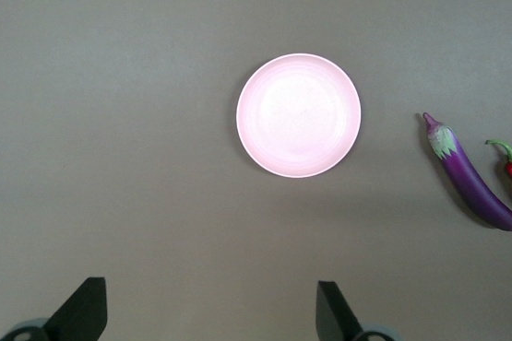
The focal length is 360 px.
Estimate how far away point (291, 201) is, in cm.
62.3
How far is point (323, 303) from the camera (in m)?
0.139
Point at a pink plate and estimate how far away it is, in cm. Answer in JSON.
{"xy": [298, 115], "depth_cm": 58.9}
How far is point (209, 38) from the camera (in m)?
0.583
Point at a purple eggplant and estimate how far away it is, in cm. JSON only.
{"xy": [476, 194], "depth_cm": 57.1}
